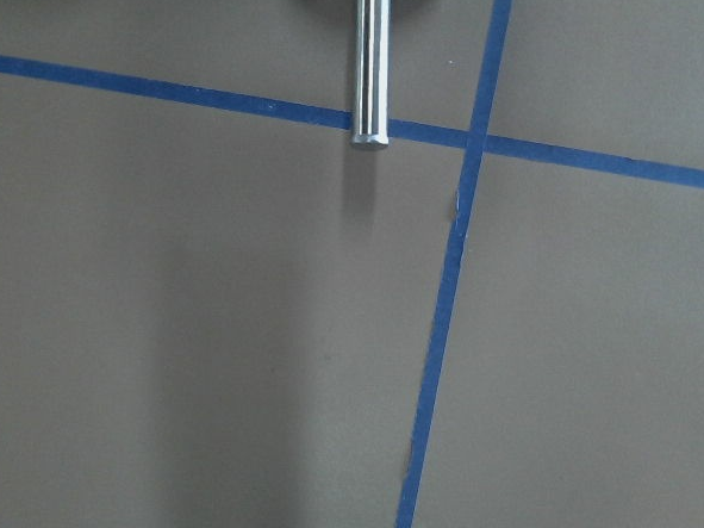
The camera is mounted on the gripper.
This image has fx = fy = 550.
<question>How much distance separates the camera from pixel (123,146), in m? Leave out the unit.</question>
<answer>0.316</answer>
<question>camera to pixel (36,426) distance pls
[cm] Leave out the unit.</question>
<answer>33.3</answer>
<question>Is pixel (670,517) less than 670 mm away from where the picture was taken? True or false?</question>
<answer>True.</answer>
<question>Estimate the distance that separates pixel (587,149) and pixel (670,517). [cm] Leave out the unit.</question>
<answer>22.5</answer>
